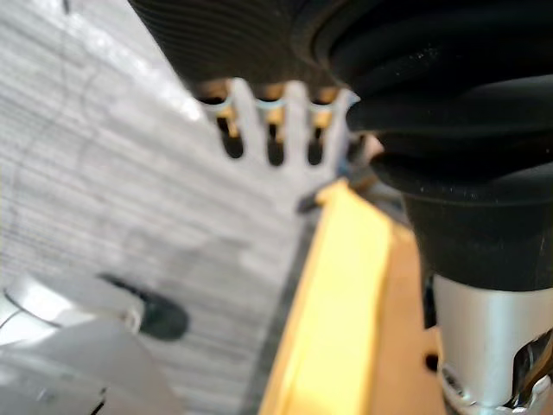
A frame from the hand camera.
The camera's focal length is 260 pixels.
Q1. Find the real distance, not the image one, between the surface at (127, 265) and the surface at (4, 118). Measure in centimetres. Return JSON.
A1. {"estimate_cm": 33.4}

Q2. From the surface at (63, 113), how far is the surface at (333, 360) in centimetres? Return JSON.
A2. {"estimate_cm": 67.6}

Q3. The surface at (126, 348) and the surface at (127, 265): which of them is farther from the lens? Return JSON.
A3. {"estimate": "surface at (127, 265)"}

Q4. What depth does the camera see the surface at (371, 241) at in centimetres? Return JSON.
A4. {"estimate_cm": 54.5}

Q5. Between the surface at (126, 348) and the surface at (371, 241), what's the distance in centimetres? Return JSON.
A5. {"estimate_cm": 47.1}

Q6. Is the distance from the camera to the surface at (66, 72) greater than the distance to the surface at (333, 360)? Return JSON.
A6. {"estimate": true}

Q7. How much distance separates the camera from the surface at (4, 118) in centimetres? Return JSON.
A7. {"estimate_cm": 45.4}

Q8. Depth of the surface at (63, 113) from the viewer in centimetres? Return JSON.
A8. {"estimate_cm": 50.4}

